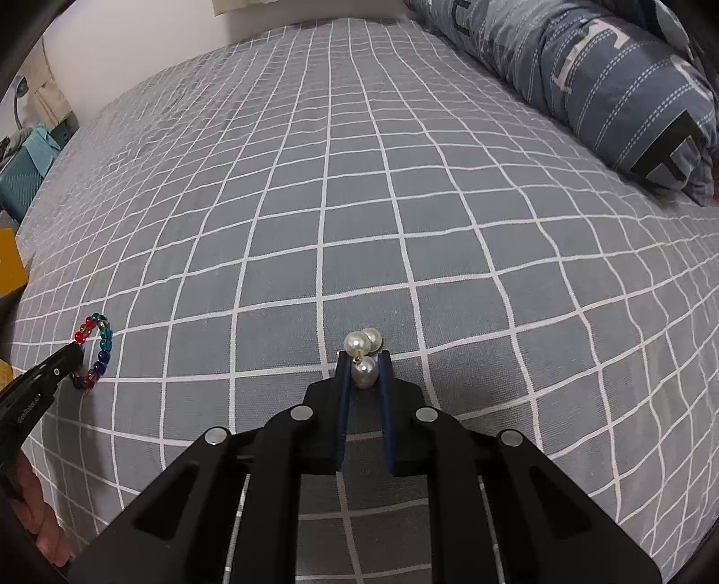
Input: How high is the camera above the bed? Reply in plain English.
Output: The camera is at 126 mm.
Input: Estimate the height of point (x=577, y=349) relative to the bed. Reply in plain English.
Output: It's 0 mm up.
